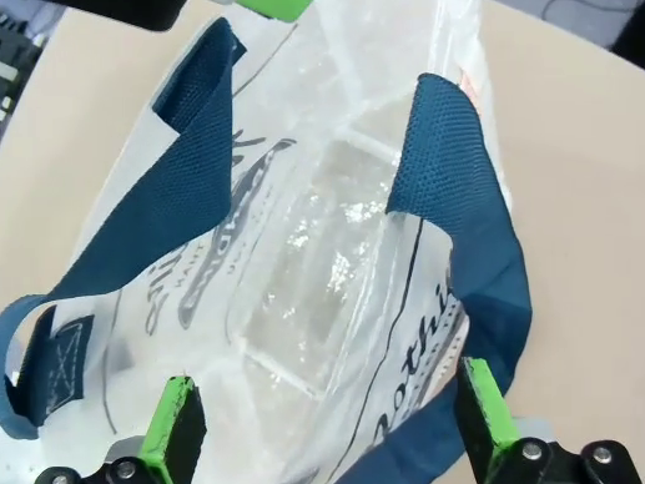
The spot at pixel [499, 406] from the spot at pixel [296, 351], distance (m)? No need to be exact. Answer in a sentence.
The 3D distance between the spot at pixel [499, 406] and the spot at pixel [296, 351] comes to 0.32 m.
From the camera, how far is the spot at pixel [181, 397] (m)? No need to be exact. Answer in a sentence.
The spot at pixel [181, 397] lies at roughly 0.12 m from the camera.
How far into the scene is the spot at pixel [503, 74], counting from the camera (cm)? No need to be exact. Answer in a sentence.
Relative to the camera, the spot at pixel [503, 74] sits at a depth of 36 cm.
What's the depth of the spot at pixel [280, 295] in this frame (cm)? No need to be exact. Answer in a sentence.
The spot at pixel [280, 295] is at a depth of 42 cm.
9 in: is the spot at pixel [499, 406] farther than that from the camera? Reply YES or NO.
NO.
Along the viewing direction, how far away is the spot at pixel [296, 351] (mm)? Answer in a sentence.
From where the picture was taken, the spot at pixel [296, 351] is about 409 mm away.
